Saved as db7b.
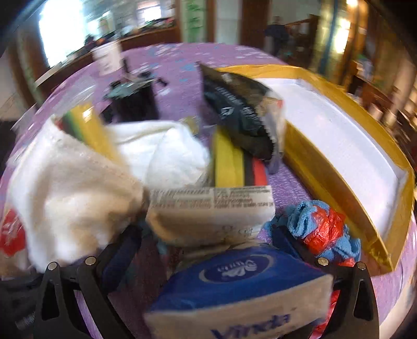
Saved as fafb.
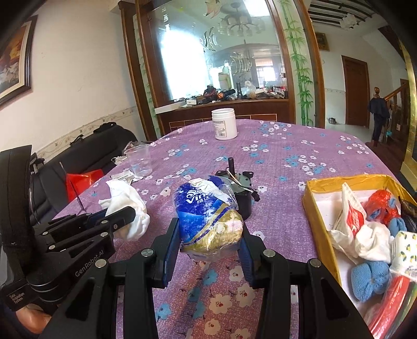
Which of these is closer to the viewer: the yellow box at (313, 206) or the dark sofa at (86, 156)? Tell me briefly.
the yellow box

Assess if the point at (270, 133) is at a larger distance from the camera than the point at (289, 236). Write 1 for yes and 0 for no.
1

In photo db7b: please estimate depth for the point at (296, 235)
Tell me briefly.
8.3 cm, roughly.

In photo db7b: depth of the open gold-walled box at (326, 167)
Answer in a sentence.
Its depth is about 9.9 cm.

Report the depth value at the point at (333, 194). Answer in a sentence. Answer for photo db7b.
The point at (333, 194) sits about 9.9 cm away.

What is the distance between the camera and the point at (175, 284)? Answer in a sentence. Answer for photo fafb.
The point at (175, 284) sits about 15.4 cm away.

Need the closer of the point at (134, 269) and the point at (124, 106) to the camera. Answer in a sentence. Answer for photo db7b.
The point at (134, 269) is closer.

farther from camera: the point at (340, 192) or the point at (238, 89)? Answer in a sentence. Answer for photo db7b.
I'd go with the point at (238, 89).

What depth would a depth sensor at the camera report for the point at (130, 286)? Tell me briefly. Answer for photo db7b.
Roughly 8.6 cm from the viewpoint.

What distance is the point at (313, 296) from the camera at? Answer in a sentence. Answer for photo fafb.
It's 4.2 cm away.

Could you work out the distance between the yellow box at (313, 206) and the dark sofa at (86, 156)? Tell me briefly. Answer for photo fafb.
Somewhere around 144.4 cm.

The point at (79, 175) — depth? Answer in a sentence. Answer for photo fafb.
The depth is 79.4 cm.

